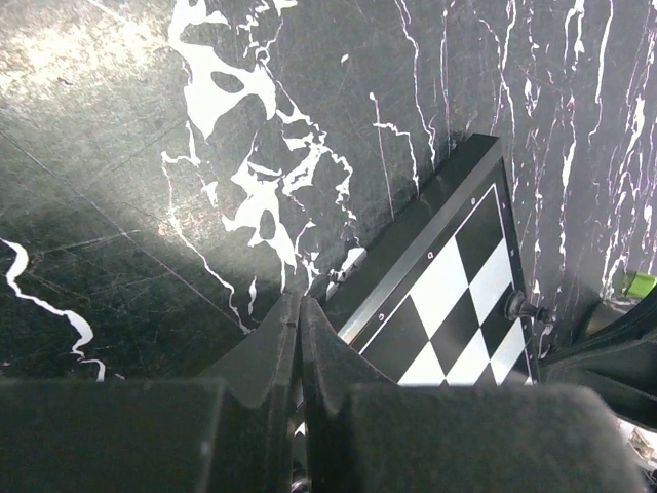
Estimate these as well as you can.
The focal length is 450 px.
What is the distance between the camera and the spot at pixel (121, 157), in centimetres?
The depth is 10.2 centimetres.
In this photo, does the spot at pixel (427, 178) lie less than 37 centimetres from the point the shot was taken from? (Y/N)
Y
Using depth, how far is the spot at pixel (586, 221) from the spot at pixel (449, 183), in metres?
Looks like 0.218 metres.
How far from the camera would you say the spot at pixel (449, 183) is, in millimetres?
Depth: 177 millimetres.
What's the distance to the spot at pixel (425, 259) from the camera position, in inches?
6.5 inches.
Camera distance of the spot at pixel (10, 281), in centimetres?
It's about 9.2 centimetres away.
